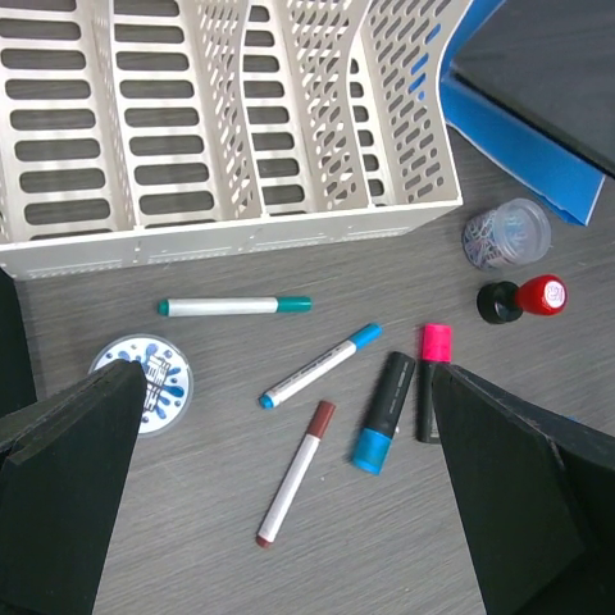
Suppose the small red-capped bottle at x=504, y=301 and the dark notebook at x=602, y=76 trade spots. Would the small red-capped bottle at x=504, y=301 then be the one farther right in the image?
Yes.
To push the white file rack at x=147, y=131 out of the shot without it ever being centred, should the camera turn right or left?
Right.
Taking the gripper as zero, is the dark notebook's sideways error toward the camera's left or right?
Right.
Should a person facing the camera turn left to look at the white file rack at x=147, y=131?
No.
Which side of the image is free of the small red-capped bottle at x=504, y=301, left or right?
Left.
